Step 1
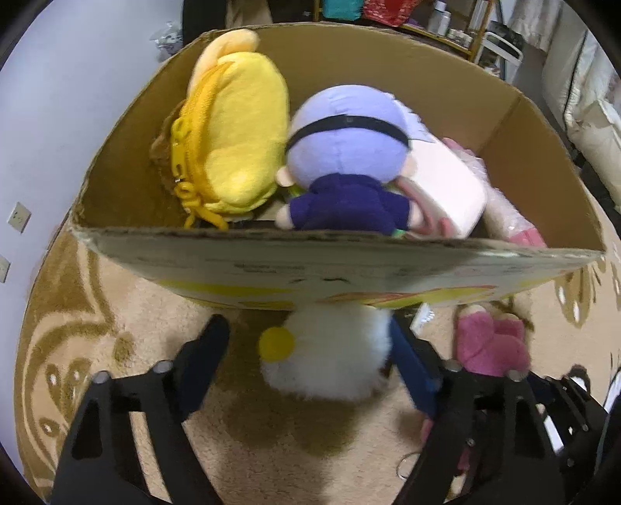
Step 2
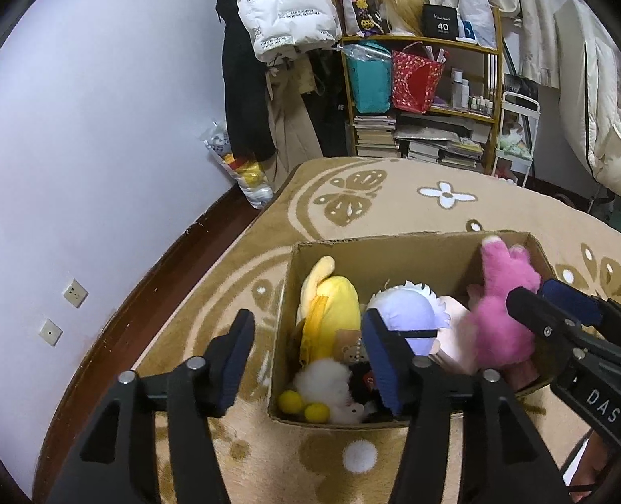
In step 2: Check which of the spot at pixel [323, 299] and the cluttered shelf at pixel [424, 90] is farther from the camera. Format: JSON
{"estimate": "cluttered shelf at pixel [424, 90]"}
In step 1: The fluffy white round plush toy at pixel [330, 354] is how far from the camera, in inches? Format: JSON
{"estimate_in": 3.8}
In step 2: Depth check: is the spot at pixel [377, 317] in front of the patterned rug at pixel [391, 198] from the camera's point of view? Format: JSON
{"estimate": true}
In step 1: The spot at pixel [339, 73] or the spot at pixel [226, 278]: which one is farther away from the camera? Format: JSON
{"estimate": "spot at pixel [339, 73]"}
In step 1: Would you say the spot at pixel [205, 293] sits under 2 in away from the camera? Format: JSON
{"estimate": false}
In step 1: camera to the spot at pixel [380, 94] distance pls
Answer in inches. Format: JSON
{"estimate_in": 4.0}
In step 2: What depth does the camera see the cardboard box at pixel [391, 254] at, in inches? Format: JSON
{"estimate_in": 8.3}
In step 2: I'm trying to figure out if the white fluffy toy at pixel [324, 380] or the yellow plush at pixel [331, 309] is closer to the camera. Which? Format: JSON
{"estimate": "white fluffy toy"}
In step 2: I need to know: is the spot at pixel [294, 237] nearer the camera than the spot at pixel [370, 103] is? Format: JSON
{"estimate": true}
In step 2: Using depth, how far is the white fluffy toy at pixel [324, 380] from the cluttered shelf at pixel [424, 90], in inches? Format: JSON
{"estimate_in": 40.6}
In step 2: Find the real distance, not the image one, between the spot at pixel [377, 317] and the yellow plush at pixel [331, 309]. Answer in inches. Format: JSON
{"estimate_in": 2.9}
